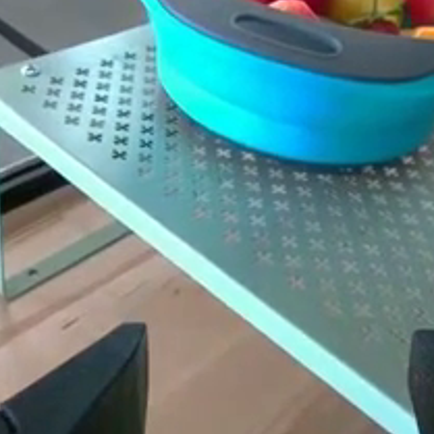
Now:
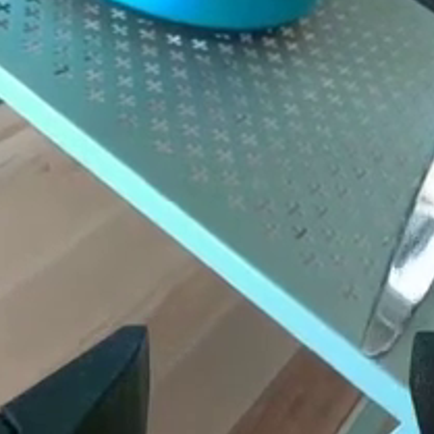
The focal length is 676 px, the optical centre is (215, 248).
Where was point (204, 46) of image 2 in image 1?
[329, 180]
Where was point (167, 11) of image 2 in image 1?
[293, 152]
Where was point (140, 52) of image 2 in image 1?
[270, 191]
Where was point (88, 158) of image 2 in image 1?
[227, 295]
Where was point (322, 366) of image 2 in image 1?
out of view
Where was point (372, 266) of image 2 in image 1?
out of view
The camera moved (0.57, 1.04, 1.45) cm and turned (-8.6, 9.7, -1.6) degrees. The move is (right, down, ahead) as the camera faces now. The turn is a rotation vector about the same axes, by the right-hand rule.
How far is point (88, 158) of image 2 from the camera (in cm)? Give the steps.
Same point in image 1: (227, 295)
Lens distortion: small
With the camera's turn undone = (227, 295) rotated by (8.6, -9.7, 1.6) degrees = (112, 192)
Disparity in y = 192 - 158 = 34 px
Pixels from centre = 192 - 248 = -56 px
Depth = (focal length × move down - pixels from centre × move ahead) / disparity = (676 × 1.04 - (-56) × 1.45) / 34 = (703.04 - (-81.2)) / 34 = 784.24 / 34 = 23.1 cm
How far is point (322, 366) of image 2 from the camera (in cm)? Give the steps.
Same point in image 1: out of view, so can't triangulate
Depth ≈ 38.3 cm
